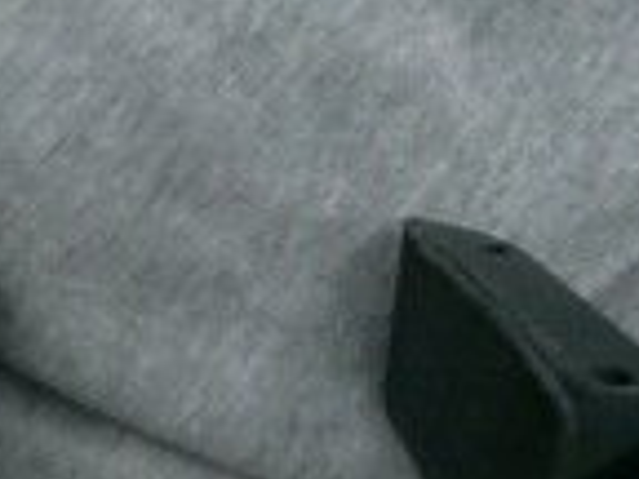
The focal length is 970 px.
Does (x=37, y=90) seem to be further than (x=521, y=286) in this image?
Yes

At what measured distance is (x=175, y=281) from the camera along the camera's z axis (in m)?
0.10

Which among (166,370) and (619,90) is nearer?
(166,370)

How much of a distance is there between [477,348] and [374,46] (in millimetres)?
40

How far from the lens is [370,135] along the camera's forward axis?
106mm

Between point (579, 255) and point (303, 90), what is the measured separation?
0.03 metres

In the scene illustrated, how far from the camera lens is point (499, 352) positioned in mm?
81

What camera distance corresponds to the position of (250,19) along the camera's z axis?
0.12 metres

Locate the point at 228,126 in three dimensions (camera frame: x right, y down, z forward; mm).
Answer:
(-10, -12, 102)

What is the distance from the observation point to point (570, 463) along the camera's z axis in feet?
0.24

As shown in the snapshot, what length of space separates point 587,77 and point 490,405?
0.157 feet

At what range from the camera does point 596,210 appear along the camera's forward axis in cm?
10.8

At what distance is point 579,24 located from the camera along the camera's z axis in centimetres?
11.9

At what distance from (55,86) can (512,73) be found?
0.169 ft

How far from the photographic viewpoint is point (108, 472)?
9.0 centimetres

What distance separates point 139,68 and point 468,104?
0.04m

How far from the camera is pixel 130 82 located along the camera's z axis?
0.377 feet

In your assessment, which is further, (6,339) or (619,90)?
(619,90)

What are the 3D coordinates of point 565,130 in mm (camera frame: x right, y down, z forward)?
(25, -12, 111)

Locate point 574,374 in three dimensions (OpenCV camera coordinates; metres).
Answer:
(0.017, 0.010, 0.074)
